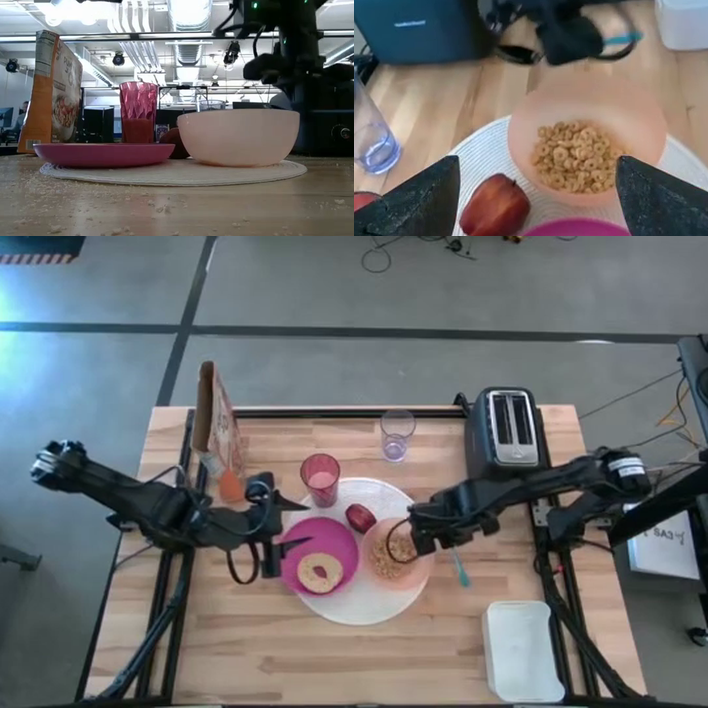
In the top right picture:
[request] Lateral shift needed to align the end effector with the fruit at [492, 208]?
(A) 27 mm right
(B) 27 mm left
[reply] B
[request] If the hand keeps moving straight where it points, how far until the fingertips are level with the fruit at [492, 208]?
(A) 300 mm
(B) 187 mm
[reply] B
